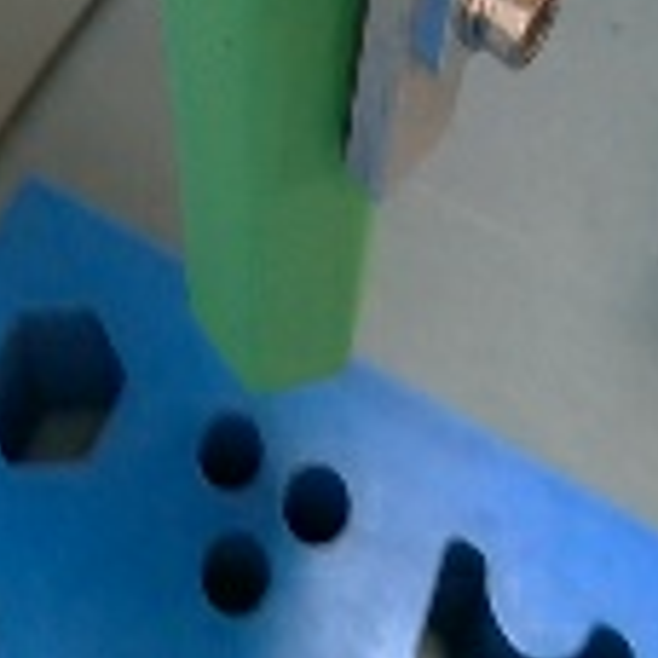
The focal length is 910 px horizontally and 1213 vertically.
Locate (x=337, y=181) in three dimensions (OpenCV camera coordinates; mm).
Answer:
(1, -18, 147)

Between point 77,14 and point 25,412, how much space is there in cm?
15.2

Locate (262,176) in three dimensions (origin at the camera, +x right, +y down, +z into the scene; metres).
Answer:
(-0.010, -0.018, 0.138)

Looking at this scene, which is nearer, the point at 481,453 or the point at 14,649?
the point at 14,649

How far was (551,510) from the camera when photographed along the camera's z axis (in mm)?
259

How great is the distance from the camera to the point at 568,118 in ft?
1.278

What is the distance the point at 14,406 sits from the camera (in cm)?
28.4

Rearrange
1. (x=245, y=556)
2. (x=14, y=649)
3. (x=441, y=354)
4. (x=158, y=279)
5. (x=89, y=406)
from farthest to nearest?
1. (x=441, y=354)
2. (x=89, y=406)
3. (x=158, y=279)
4. (x=245, y=556)
5. (x=14, y=649)

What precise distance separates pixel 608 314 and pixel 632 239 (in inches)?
1.21

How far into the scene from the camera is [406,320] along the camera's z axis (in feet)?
1.116

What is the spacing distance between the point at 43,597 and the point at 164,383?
5.7cm

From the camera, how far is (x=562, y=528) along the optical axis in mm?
258

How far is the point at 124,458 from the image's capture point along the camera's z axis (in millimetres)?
252

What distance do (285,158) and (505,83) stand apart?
0.910 ft

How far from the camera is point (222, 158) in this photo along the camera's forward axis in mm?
142

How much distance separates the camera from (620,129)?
39.0cm

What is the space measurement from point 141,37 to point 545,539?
0.236 m

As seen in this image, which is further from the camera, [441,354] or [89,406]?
[441,354]

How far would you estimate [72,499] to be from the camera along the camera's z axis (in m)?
0.246

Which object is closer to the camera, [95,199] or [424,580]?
[424,580]

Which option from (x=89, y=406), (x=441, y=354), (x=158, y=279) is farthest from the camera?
(x=441, y=354)

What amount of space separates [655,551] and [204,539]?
12.1 cm

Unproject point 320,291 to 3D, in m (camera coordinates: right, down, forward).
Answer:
(-0.002, -0.005, 0.169)
